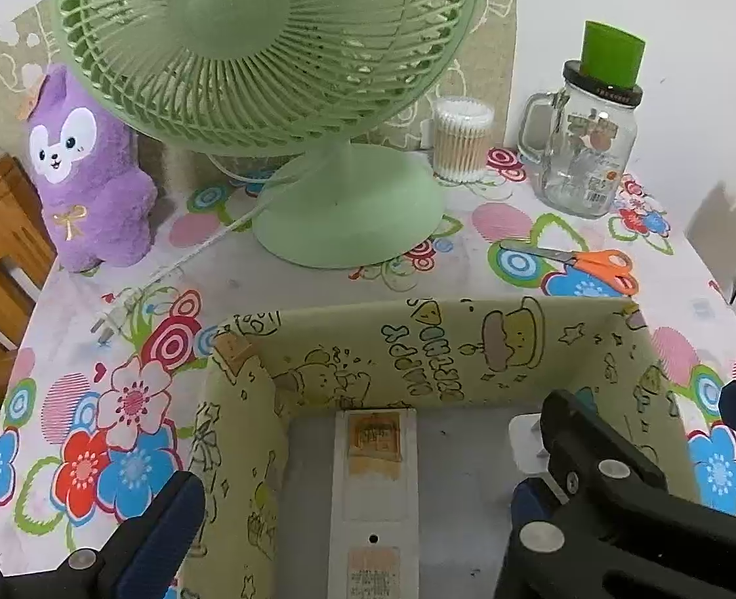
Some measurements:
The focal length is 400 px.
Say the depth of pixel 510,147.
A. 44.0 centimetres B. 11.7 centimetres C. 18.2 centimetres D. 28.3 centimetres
A
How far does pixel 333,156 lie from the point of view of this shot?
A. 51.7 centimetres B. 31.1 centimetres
B
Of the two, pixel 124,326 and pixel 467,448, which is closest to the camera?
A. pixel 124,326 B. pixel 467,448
B
